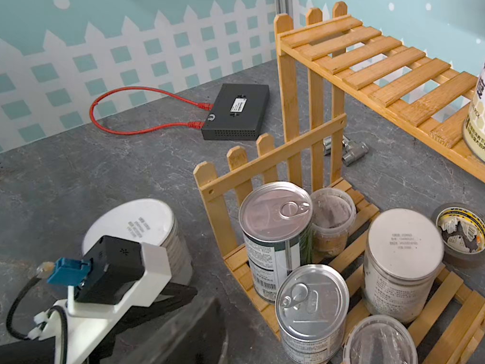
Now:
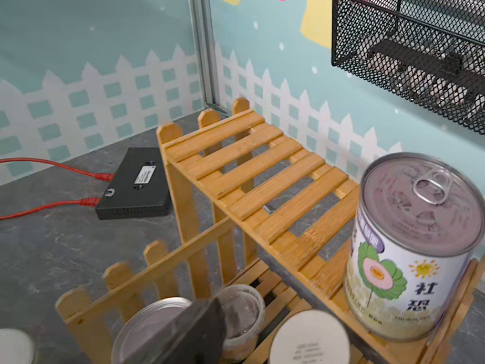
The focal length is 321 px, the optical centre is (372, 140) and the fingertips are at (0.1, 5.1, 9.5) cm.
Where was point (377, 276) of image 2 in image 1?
out of view
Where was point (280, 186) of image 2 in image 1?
[387, 68]
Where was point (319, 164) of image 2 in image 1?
[419, 57]
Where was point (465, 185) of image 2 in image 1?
out of view
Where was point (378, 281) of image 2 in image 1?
out of view
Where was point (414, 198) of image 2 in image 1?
out of view
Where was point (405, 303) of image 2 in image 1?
out of view
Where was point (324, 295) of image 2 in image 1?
[444, 145]
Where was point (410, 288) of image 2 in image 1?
out of view
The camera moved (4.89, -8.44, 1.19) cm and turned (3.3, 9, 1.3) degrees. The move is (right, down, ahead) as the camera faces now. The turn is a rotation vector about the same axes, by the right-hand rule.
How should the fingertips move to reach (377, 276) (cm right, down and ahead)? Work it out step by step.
Match in image 1: out of view, so can't triangulate
Estimated depth ≈ 18.1 cm
Right of the camera ≈ 0.3 cm
Down from the camera ≈ 7.2 cm
Offset = (right, down, depth) - fingertips = (0.3, 7.2, 18.1) - (0.1, 5.1, 9.5) = (0.2, 2.1, 8.6) cm
Between the fingers? no
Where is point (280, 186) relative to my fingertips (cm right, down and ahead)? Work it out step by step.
Match in image 1: (387, 68)
Lens distortion: small, but non-square pixels can throw off triangulation
Estimated depth ≈ 29.2 cm
Right of the camera ≈ -8.5 cm
Down from the camera ≈ 3.9 cm
Offset = (right, down, depth) - fingertips = (-8.5, 3.9, 29.2) - (0.1, 5.1, 9.5) = (-8.6, -1.2, 19.7) cm
Between the fingers? no
